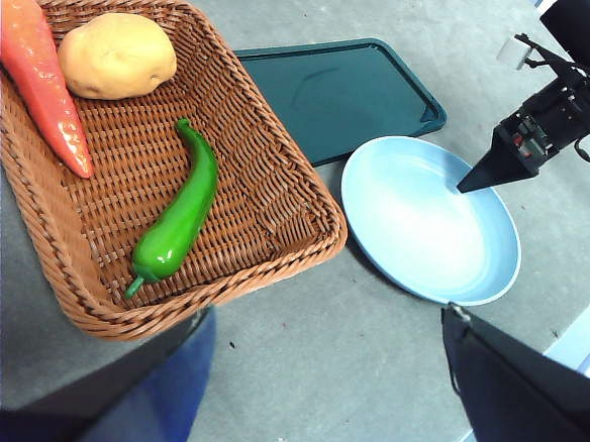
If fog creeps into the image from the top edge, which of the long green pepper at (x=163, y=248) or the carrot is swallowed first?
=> the carrot
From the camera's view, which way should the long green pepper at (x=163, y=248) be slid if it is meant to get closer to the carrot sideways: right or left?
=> left
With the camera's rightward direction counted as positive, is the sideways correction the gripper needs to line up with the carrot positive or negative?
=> negative
